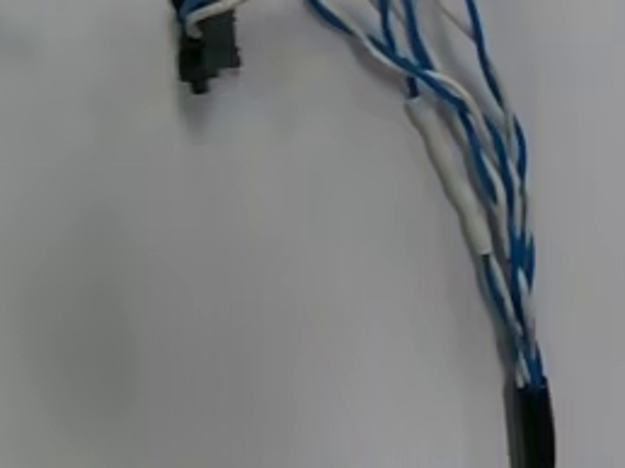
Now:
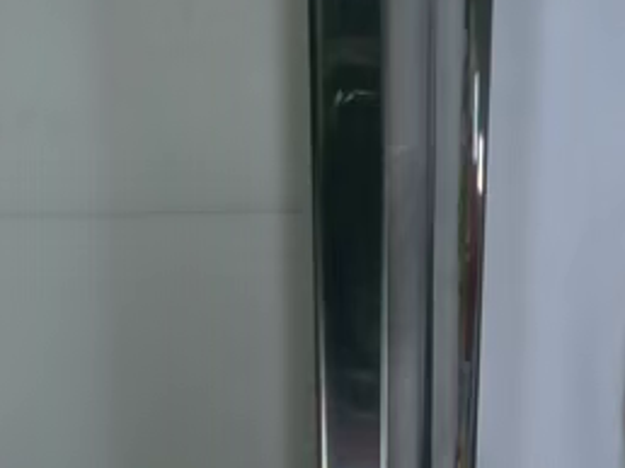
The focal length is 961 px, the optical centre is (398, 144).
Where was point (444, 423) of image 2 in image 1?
out of view
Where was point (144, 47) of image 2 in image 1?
out of view
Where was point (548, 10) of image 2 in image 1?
out of view
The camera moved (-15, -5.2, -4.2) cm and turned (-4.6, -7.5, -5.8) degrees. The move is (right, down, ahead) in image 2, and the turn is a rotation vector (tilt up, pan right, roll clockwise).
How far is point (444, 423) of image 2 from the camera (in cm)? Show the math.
In image 1: out of view, so can't triangulate
Depth by eye: about 17.2 cm
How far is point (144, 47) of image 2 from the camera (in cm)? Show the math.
In image 1: out of view, so can't triangulate
Depth by eye: about 16.9 cm
